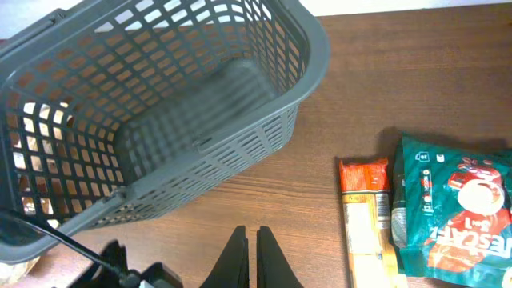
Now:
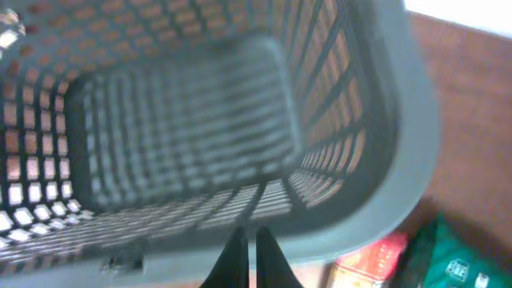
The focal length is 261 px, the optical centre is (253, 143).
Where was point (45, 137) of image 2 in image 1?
[107, 169]
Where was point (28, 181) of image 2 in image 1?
[105, 197]
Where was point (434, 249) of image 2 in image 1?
[403, 150]
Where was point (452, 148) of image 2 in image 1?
[395, 89]
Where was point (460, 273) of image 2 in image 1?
[424, 157]
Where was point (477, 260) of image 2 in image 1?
[433, 147]
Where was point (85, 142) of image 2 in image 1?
[133, 170]
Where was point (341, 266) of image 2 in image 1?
[347, 193]
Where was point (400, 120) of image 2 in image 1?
[308, 37]
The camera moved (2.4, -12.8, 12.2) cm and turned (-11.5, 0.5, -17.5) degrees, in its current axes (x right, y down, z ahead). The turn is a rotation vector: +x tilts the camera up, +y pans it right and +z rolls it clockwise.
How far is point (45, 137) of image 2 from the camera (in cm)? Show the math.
Match in image 1: (107, 169)
Lens distortion: small
With the camera's turn undone = (107, 169) rotated by (11.5, -0.5, 17.5) degrees = (108, 71)
Shift in y = 71 - 137 = -66 px
Pixels from centre = 71 - 143 = -72 px
Depth = (focal length × move down - pixels from centre × move ahead) / shift = (261 × (-12.8) - (-72) × 12.2) / (-66) = (-3340.8 - (-878.4)) / (-66) = -2462.4 / (-66) = 37.3 cm
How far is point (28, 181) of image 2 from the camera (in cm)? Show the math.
Match in image 1: (105, 197)
Lens distortion: small
With the camera's turn undone = (105, 197) rotated by (11.5, -0.5, 17.5) degrees = (101, 98)
Shift in y = 98 - 181 = -83 px
Pixels from centre = 98 - 143 = -45 px
Depth = (focal length × move down - pixels from centre × move ahead) / shift = (261 × (-12.8) - (-45) × 12.2) / (-83) = (-3340.8 - (-549)) / (-83) = -2791.8 / (-83) = 33.6 cm
